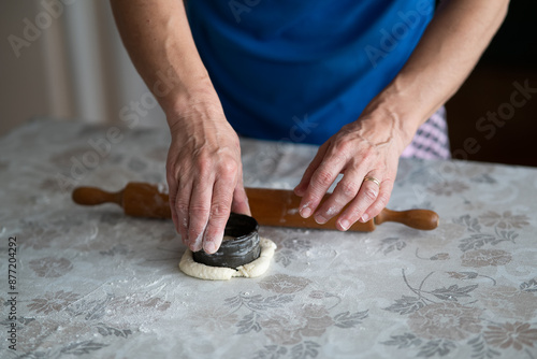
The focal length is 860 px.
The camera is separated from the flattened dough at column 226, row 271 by 91.9 centimeters.
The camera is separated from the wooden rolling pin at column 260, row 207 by 100.9 centimeters.
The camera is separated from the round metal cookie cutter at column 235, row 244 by 92.6 centimeters.
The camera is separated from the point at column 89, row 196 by 105.5 centimeters.
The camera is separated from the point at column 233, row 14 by 117.0 centimeters.
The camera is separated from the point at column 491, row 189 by 108.5 centimeters.
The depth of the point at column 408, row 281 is 90.3 centimeters.
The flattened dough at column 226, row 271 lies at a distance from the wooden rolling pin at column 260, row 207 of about 11.6 centimeters.
